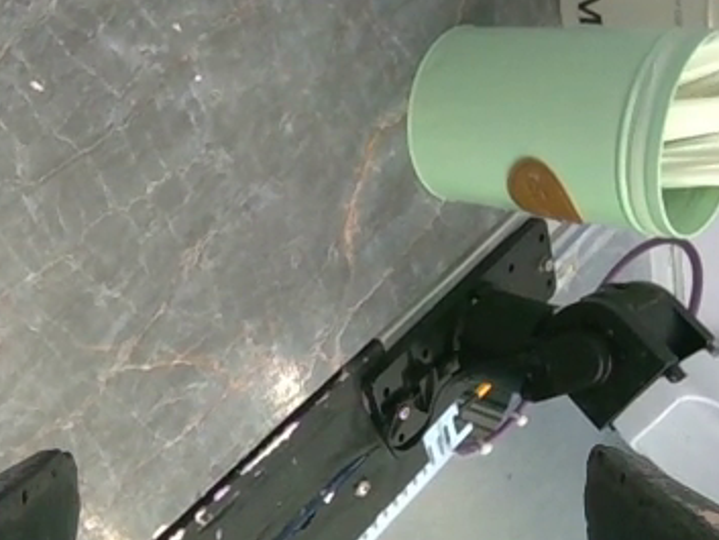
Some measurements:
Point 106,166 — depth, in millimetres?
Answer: 385 mm
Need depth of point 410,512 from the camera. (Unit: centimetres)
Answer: 60.0 cm
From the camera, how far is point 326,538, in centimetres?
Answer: 53.9 cm
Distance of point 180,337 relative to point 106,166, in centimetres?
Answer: 9.3 cm
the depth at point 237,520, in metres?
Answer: 0.484 m
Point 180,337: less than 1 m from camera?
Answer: yes
